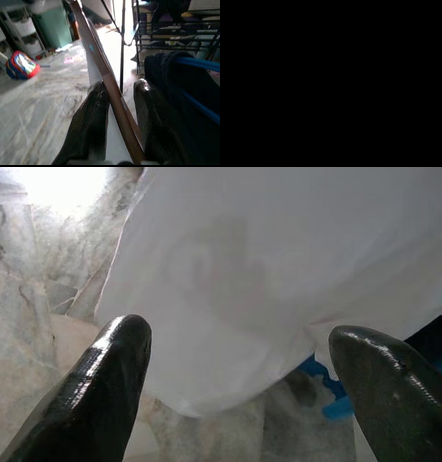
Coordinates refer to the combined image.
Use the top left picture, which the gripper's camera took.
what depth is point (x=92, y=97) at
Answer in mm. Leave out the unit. 73
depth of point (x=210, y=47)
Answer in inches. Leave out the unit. 46
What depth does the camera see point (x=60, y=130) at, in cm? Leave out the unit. 101
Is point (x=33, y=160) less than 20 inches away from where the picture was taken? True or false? False
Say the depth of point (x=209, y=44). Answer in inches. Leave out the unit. 46
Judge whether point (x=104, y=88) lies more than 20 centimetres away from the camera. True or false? False
